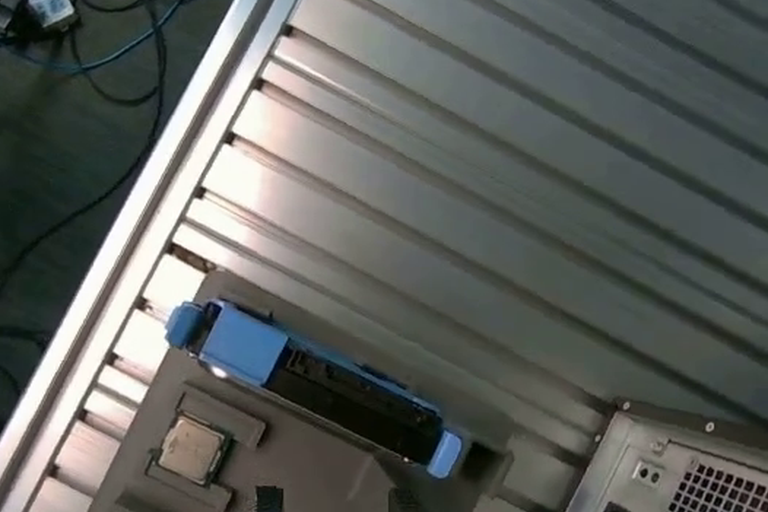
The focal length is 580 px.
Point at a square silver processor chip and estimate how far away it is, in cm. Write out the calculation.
Location: (192, 448)
Endpoints: (165, 437), (218, 462)
Size in pixels = √((218 - 165)² + (462 - 437)²) = 59 px
Physical size ≈ 3.5 cm
Depth = focal length · physical size / size in pixels = 580 · 3.5 / 59 = 34.4 cm
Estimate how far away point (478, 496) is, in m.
0.370
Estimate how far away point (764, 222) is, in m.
0.380
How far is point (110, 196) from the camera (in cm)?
118.1
